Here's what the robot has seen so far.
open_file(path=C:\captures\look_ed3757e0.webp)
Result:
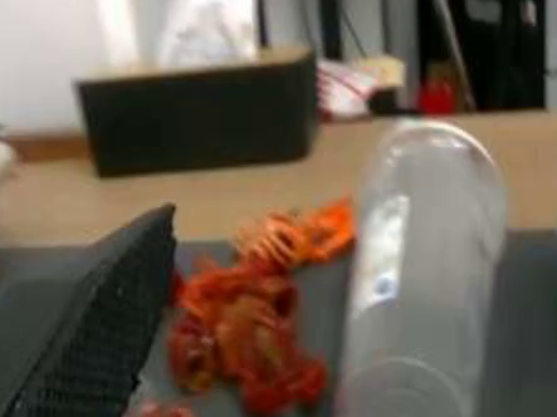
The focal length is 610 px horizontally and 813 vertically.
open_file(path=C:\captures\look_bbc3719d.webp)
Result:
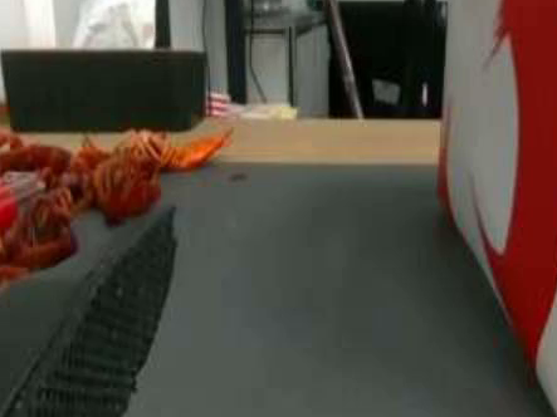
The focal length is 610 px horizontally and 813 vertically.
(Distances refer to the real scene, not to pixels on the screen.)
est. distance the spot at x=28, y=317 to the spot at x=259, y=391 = 19.2 cm
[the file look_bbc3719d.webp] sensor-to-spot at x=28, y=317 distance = 9.1 cm
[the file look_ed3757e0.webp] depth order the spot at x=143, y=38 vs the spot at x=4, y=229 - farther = The spot at x=143, y=38
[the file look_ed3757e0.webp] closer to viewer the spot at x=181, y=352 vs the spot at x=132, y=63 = The spot at x=181, y=352
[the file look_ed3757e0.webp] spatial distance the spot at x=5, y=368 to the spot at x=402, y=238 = 21.8 cm
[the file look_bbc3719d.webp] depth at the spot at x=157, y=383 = 28.7 cm
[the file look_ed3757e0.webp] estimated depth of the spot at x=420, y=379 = 23.7 cm
